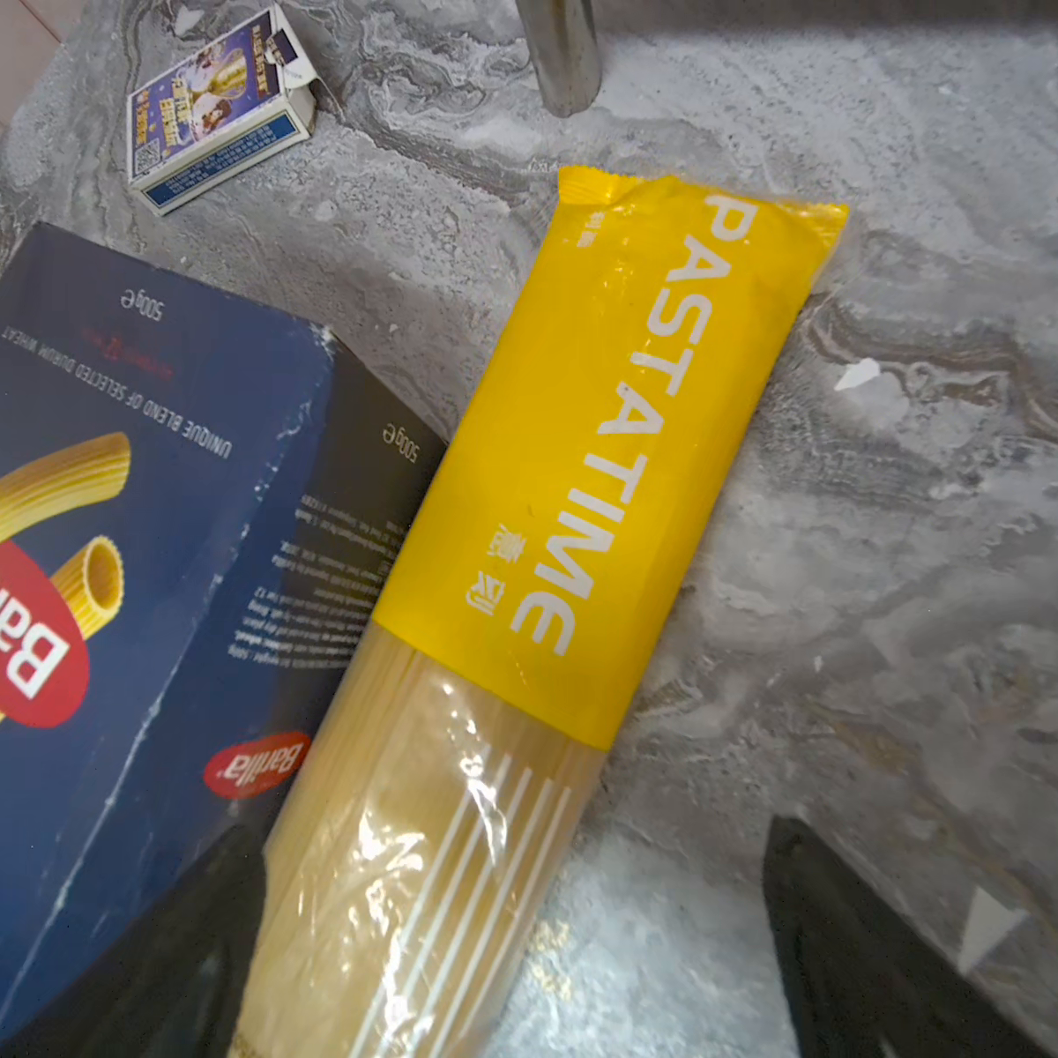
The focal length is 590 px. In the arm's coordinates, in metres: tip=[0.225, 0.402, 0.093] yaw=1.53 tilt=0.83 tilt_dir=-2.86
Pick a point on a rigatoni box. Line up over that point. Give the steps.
Rigatoni box: pixel (3, 597)
Spot straight below the gripper: (574, 808)
Offset right in the image ≈ -0.139 m
Offset up in the image ≈ 0.049 m
Image right, in the arm's axes = (cos(yaw), sin(yaw)) = (cos(1.53), sin(1.53)) = (0.041, 0.999)
Image up, in the arm's axes = (-sin(yaw), cos(yaw)) = (-0.999, 0.041)
Move = offset right × image right + offset up × image up = -0.139 × (0.041, 0.999) + 0.049 × (-0.999, 0.041) = (-0.055, -0.137) m
New position = tip + move = (0.225, 0.402) + (-0.055, -0.137) = (0.170, 0.265) m
Distance to move = √((-0.055)² + (-0.137)²) = 0.148 m
Lined up already (within 0.02 m)? 0.148 ≥ 0.02, so no
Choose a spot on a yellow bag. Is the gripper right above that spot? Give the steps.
Yellow bag: pixel (581, 478)
Spot straight below the gripper: (574, 808)
Offset right in the image ≈ 0.007 m
Offset up in the image ≈ 0.075 m
Image right, in the arm's axes = (cos(yaw), sin(yaw)) = (cos(1.53), sin(1.53)) = (0.041, 0.999)
Image up, in the arm's axes = (-sin(yaw), cos(yaw)) = (-0.999, 0.041)
Move = offset right × image right + offset up × image up = 0.007 × (0.041, 0.999) + 0.075 × (-0.999, 0.041) = (-0.075, 0.010) m
New position = tip + move = (0.225, 0.402) + (-0.075, 0.010) = (0.150, 0.412) m
Distance to move = √((-0.075)² + 0.010²) = 0.076 m
Lined up (within 0.02 m)? 0.076 ≥ 0.02, so no
